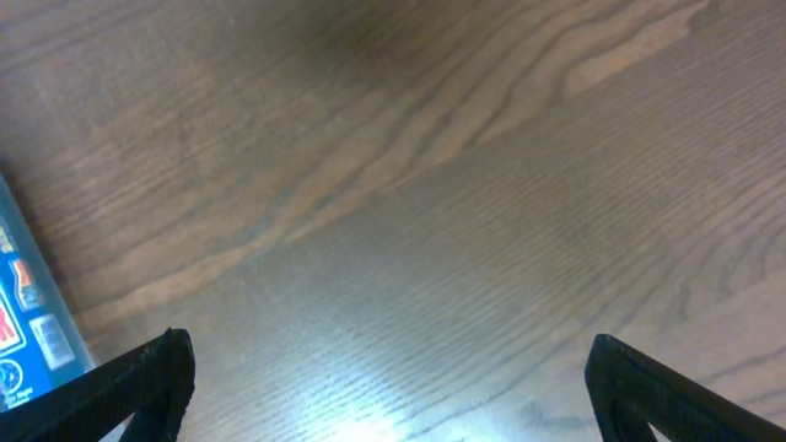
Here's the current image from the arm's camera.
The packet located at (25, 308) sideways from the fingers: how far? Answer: left by 23.3 centimeters
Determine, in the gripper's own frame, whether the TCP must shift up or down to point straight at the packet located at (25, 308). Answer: down
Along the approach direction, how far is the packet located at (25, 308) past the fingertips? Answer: 13.2 centimeters
